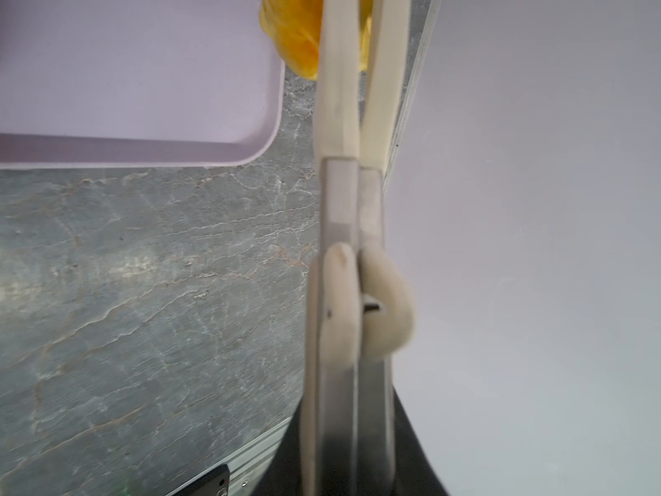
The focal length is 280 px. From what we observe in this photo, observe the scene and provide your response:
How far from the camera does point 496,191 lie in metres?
0.266

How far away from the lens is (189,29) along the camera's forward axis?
15.0 cm

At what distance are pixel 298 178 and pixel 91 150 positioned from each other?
5.22 inches

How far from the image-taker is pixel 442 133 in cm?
28.7

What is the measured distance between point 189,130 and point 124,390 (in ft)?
0.632

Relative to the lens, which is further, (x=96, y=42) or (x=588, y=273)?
(x=588, y=273)

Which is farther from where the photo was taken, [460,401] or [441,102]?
[460,401]

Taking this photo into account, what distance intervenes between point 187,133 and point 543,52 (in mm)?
288

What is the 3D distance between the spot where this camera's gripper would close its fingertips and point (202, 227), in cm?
16.0

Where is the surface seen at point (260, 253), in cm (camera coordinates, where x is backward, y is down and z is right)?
(-25.1, 0.4, -6.1)

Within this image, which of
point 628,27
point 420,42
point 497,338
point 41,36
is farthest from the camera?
point 497,338

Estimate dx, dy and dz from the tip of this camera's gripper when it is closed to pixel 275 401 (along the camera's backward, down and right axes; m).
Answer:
(-0.276, 0.138, -0.074)

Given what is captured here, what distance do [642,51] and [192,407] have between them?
1.531 feet

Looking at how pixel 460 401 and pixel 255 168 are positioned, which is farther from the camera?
pixel 460 401

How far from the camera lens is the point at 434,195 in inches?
12.17

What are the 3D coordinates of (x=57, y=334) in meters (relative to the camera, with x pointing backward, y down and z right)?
(-0.183, 0.049, -0.167)

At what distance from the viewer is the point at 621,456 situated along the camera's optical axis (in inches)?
9.99

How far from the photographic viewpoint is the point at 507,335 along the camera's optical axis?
29.1 cm

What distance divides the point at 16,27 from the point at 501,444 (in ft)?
1.633

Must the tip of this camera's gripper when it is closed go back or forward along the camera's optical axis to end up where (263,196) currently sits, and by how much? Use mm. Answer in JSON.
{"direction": "forward", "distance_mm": 132}

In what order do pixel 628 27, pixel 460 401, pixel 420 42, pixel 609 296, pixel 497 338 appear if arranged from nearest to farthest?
1. pixel 628 27
2. pixel 609 296
3. pixel 420 42
4. pixel 497 338
5. pixel 460 401

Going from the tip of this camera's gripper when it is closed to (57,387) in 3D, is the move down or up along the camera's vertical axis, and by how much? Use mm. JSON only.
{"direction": "down", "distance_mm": 38}

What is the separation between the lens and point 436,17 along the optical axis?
26.5 centimetres

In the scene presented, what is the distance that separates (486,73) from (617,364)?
0.895 feet

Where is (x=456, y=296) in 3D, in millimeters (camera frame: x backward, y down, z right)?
(-317, 52, 148)

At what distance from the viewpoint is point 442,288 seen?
326mm

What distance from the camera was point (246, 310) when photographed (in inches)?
10.61
